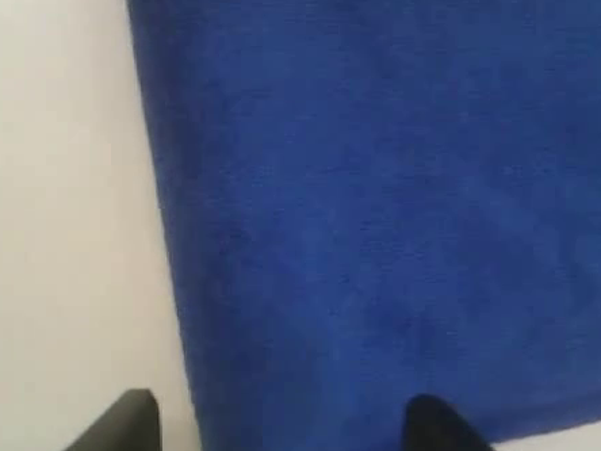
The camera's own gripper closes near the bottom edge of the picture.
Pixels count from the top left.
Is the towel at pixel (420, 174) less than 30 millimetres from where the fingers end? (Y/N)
N
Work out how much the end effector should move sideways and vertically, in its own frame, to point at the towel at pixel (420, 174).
33 millimetres to the right and 38 millimetres up
